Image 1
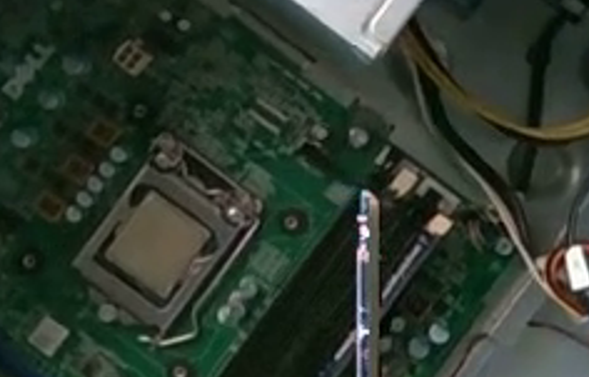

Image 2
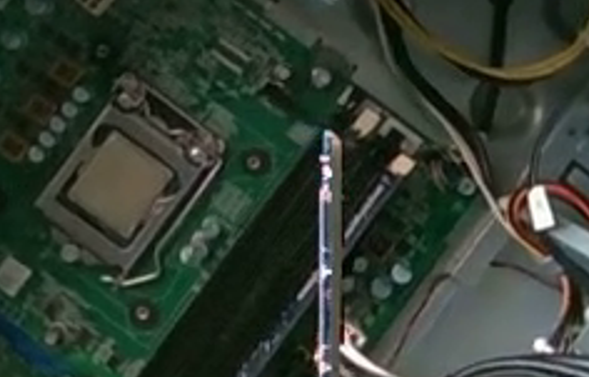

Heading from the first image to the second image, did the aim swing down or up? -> down
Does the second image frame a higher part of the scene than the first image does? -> no
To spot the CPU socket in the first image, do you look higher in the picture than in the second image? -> no
